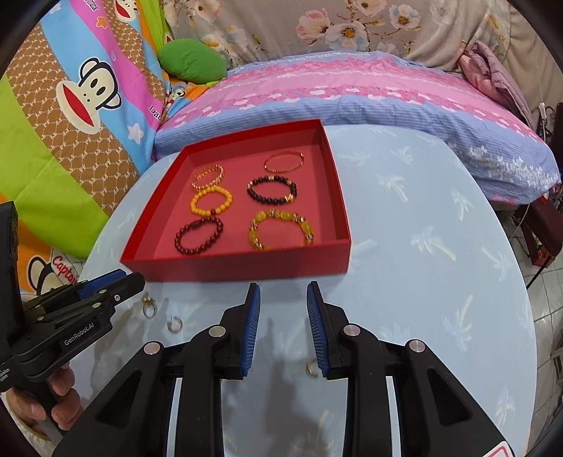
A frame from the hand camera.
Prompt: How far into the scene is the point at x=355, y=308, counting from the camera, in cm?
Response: 17 cm from the camera.

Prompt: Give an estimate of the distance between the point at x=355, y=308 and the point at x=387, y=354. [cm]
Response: roughly 11 cm

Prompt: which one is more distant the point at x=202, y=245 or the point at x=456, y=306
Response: Probably the point at x=202, y=245.

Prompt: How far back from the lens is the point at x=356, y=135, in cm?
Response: The depth is 34 cm.

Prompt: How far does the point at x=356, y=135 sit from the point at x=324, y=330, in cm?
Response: Looks like 36 cm.

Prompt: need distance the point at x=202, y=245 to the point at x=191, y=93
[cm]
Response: Just about 73 cm.

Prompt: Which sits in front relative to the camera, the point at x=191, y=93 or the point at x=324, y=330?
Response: The point at x=324, y=330 sits closer.

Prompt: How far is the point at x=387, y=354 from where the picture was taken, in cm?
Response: 7 cm, roughly.

